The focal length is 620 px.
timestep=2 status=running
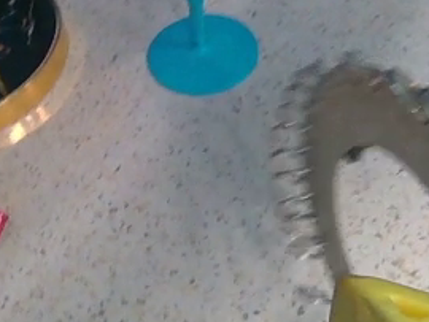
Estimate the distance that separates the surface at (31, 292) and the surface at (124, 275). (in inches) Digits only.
2.0
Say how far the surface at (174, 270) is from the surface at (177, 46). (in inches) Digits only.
6.2
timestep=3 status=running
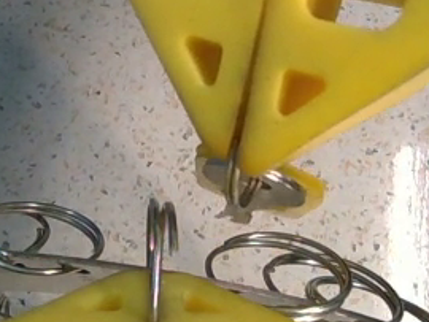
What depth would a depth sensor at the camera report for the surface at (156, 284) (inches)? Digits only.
3.3
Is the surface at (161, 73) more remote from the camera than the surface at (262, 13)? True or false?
True.
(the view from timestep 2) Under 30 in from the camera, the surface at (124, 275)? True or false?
True.
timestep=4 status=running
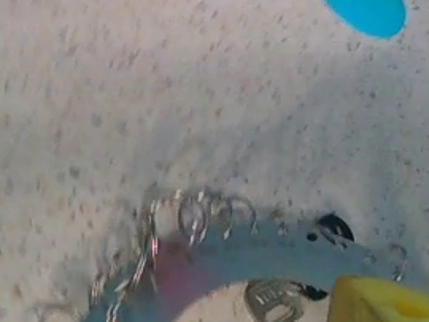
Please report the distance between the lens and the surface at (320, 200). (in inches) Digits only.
12.0
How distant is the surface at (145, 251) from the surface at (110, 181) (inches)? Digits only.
1.2
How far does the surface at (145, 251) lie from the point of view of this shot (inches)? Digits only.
9.8
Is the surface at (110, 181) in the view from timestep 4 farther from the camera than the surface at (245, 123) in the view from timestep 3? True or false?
True.
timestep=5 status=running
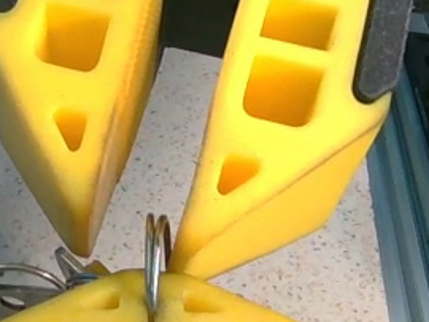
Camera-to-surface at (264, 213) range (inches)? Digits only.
3.5
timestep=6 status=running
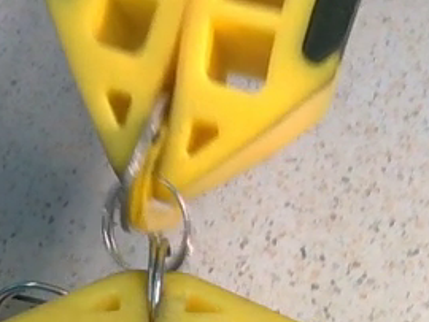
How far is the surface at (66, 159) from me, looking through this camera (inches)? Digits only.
13.8
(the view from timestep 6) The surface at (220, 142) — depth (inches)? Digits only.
3.9
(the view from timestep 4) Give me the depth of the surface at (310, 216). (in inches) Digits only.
11.8
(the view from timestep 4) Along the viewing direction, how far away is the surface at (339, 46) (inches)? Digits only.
14.3
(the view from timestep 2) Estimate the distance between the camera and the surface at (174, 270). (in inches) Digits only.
12.9
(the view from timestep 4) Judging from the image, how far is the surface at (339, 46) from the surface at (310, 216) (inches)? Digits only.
4.5
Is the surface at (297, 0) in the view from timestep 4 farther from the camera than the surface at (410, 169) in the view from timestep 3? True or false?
True.
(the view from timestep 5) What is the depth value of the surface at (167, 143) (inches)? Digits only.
16.9
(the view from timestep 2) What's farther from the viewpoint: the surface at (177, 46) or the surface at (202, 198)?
surface at (177, 46)
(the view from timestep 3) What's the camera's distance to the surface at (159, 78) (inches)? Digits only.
10.9
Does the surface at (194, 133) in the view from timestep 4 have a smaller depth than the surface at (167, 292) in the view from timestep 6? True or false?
False.
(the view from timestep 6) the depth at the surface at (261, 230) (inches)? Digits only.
12.6
